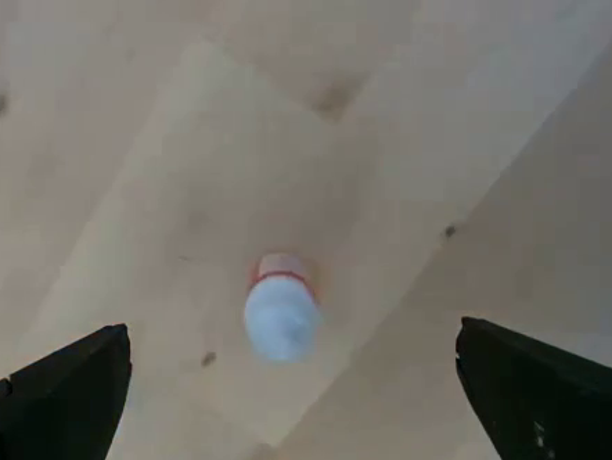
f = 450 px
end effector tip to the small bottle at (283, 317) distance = 4 millimeters
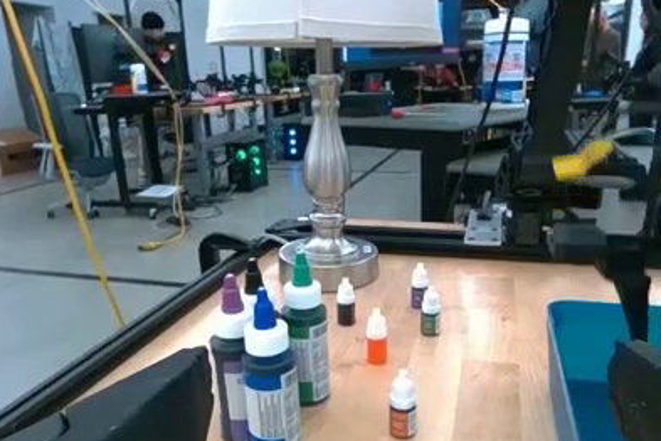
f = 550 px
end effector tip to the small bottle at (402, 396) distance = 284 millimeters
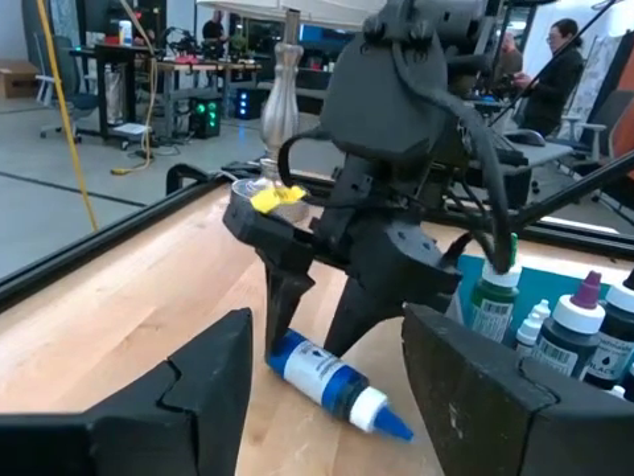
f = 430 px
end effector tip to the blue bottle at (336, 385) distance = 194 millimeters
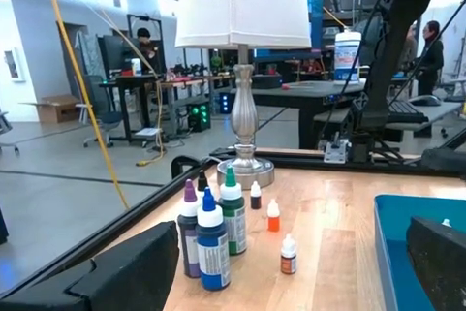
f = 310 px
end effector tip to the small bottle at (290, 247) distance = 285 millimeters
